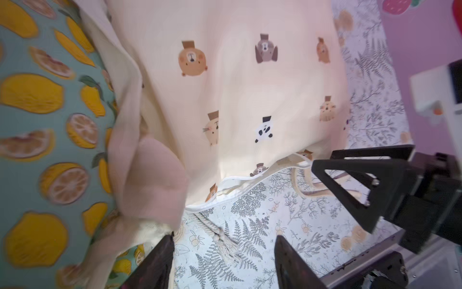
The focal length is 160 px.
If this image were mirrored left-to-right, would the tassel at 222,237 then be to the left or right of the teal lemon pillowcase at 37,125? left
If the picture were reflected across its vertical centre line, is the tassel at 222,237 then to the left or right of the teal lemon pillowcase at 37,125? left
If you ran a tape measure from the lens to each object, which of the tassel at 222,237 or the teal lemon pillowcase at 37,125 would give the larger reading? the tassel
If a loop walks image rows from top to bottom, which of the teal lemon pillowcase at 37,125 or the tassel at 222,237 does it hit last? the tassel
